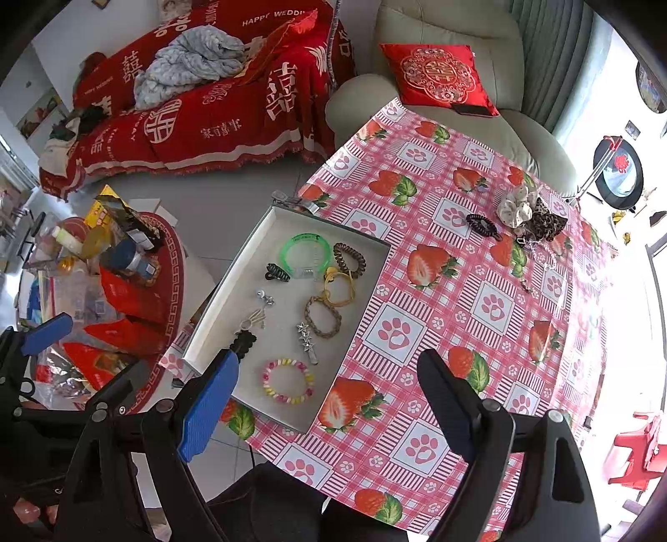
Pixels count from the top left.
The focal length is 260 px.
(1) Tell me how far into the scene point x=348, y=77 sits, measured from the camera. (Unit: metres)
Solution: About 1.136 m
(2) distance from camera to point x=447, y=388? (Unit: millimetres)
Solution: About 85 mm
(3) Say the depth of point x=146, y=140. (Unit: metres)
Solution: About 0.969 m
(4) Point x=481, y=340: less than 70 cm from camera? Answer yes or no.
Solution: Yes
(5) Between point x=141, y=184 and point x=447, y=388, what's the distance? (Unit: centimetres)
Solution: About 191.5 cm
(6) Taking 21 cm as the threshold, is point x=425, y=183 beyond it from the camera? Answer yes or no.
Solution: Yes
